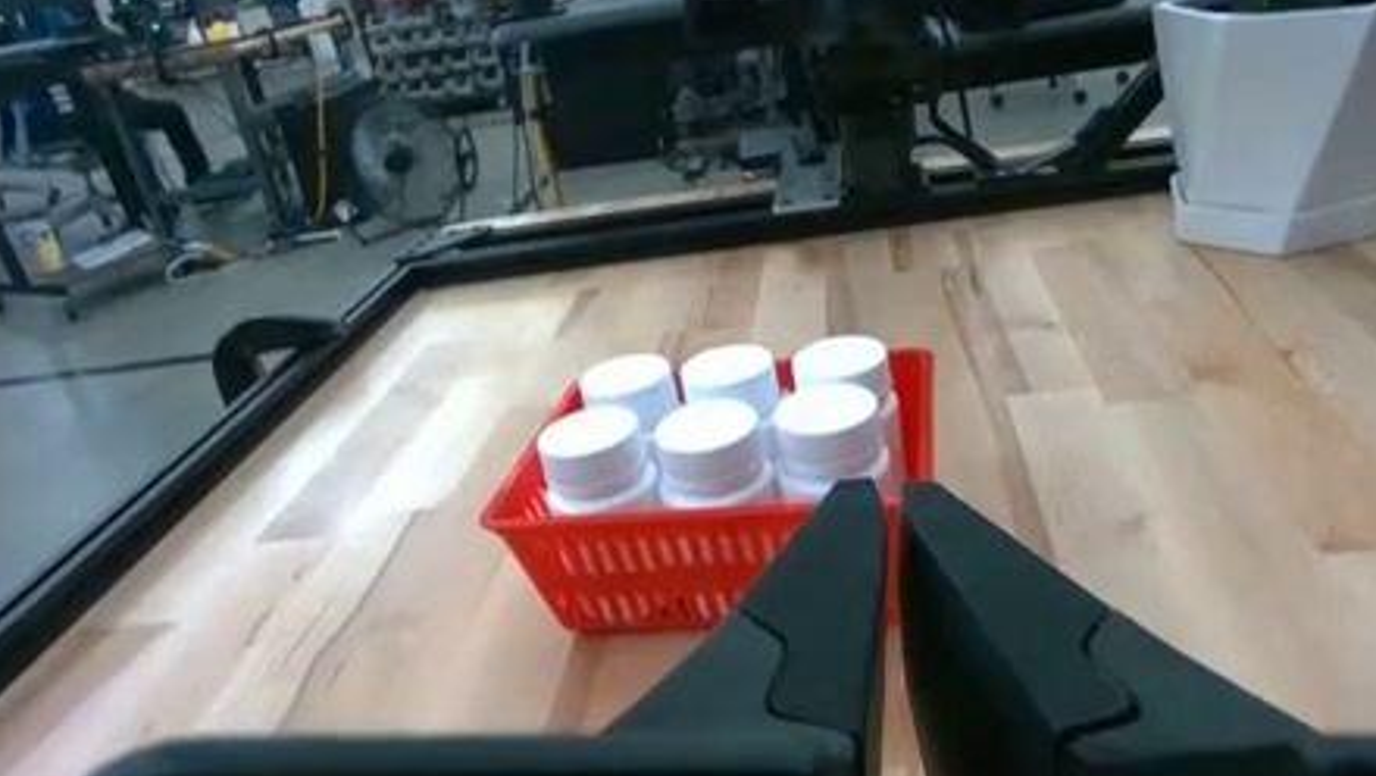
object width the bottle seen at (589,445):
34 millimeters
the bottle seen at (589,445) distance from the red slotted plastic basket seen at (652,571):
46 millimeters
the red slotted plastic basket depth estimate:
332 millimeters
